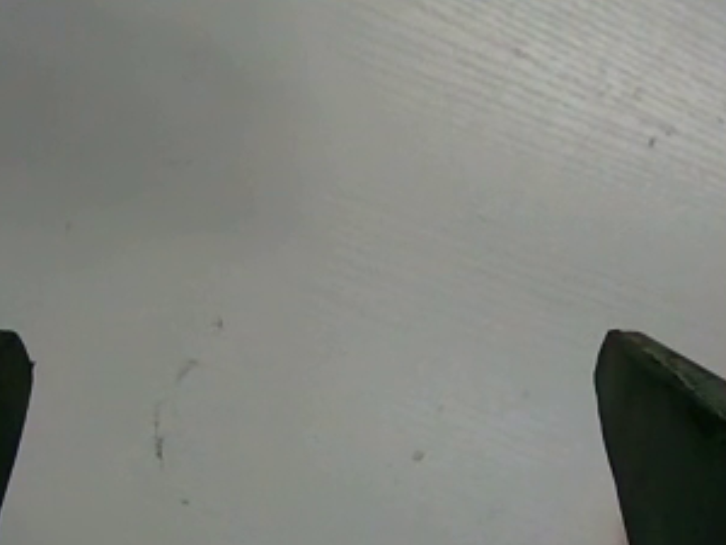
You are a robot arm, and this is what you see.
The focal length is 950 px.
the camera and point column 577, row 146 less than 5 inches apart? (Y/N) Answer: N
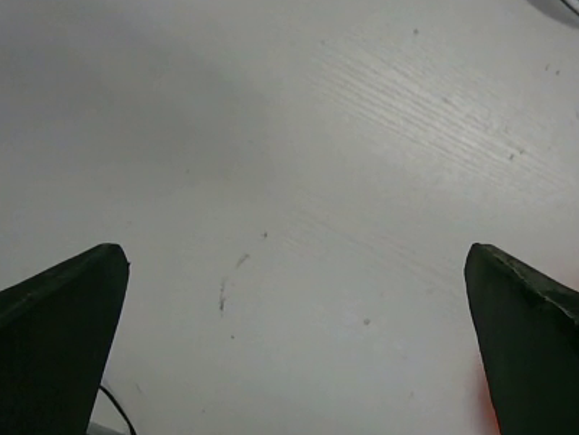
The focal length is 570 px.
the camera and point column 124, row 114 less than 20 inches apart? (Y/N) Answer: Y
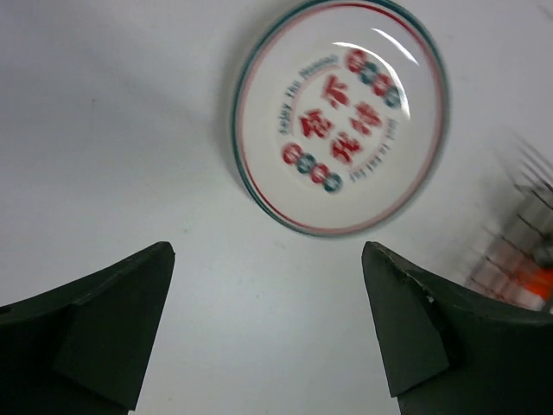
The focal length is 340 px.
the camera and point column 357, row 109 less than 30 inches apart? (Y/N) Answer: Y
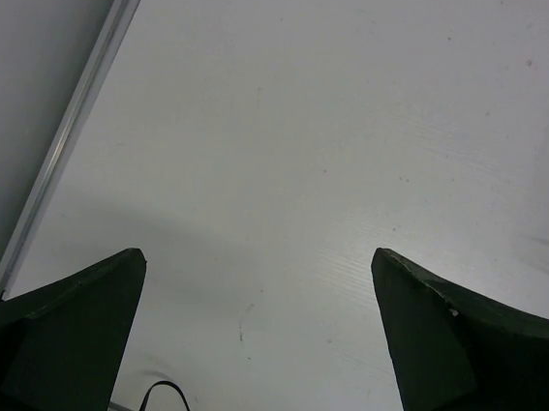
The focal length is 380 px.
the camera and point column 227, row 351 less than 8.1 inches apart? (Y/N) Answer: N
